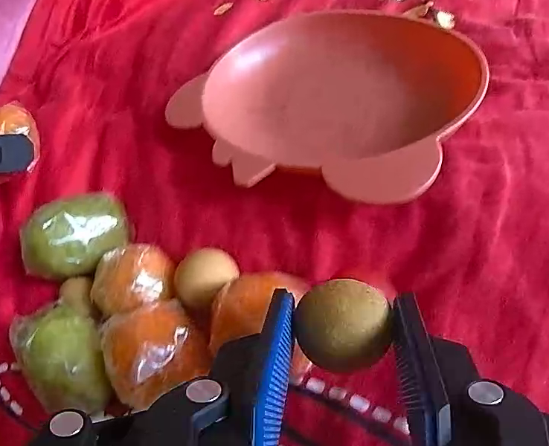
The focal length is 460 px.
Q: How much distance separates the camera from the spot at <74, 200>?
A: It's roughly 20.0 cm from the lens.
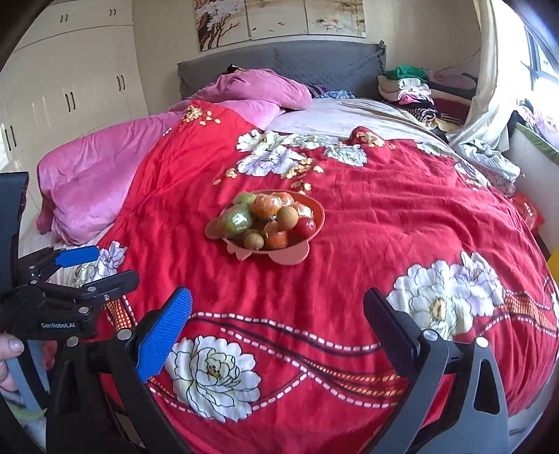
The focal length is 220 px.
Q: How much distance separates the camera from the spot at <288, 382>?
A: It's roughly 15.1 cm from the lens.
